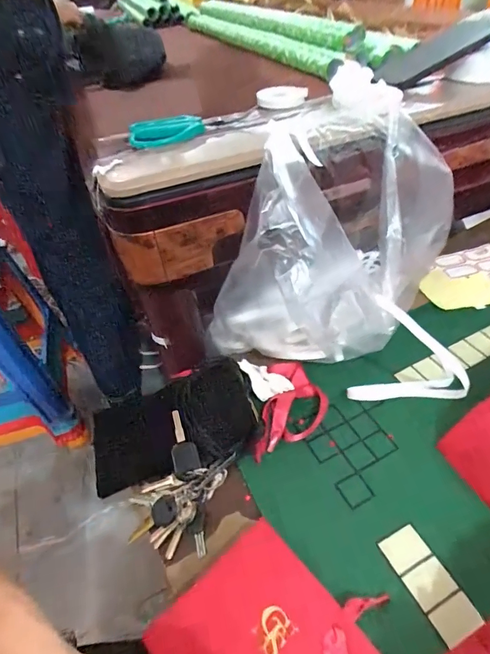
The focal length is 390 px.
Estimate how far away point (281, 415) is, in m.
0.464
